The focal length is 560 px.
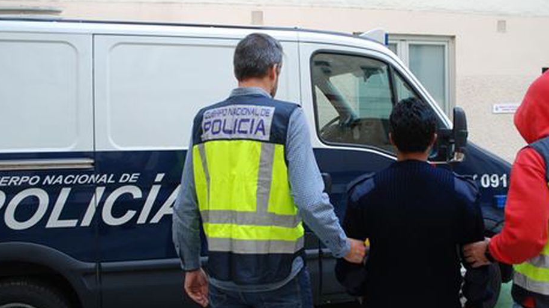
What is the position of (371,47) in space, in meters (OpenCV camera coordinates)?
(0.73, -0.80, 4.20)

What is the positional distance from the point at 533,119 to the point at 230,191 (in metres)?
1.31

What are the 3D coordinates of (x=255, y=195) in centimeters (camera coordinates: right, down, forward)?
(-8, 17, 225)

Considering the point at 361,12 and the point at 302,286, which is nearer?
the point at 302,286

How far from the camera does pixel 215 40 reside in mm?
3816

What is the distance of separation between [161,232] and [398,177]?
6.69ft

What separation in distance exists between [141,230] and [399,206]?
209cm

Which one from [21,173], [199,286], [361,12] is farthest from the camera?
[361,12]

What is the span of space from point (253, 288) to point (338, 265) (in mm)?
359

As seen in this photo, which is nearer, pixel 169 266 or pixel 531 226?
pixel 531 226

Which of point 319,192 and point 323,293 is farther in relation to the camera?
point 323,293

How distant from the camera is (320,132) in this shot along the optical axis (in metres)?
3.99

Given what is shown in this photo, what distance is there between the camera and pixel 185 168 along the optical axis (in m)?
2.52

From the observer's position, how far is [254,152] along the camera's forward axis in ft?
7.40

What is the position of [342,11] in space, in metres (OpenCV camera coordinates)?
(1.02, -2.14, 8.39)

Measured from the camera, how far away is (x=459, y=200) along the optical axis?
208 centimetres

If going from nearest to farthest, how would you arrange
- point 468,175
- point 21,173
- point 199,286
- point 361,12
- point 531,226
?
point 531,226
point 199,286
point 21,173
point 468,175
point 361,12

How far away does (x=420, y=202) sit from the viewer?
2.08 meters

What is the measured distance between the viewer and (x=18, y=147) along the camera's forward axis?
11.5 ft

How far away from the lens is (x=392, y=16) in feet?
28.2

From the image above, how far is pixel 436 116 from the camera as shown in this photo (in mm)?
4166

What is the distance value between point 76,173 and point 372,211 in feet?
7.08

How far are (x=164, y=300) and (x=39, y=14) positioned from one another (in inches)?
203
